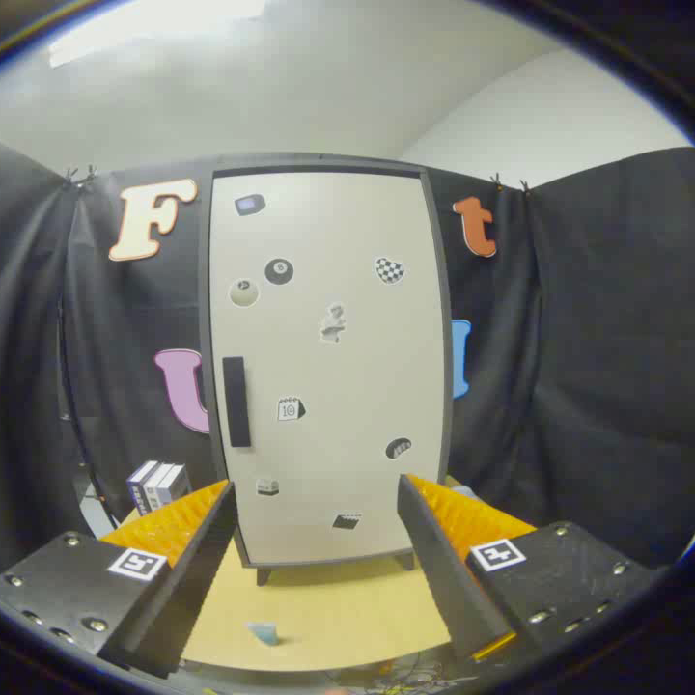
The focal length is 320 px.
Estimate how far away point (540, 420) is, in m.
1.07
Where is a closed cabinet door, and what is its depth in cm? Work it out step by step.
Location: (328, 367)
Edge pixels: (213, 368), (448, 360)
Apparent span = √((448 - 213)² + (368 - 360)²) = 235 px
Real span ≈ 34.3 cm
Distance = focal length × real span / apparent span = 320 × 34.3 / 235 = 46.7 cm
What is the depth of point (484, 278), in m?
1.00
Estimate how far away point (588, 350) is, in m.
0.86
